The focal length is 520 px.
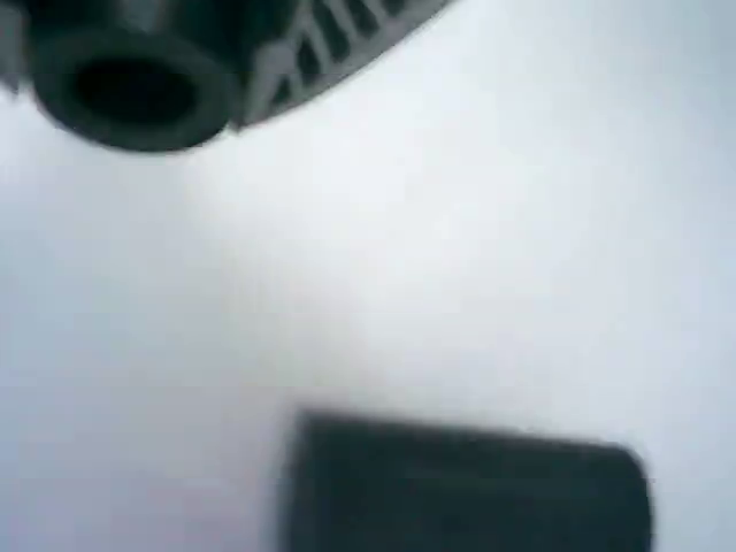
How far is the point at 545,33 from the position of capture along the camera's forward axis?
14.2 centimetres

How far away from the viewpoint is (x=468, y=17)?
139mm

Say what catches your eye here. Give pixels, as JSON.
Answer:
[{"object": "dark blurred block", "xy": [460, 488]}, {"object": "black sleeve", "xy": [132, 86]}]

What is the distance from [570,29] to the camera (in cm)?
14.1
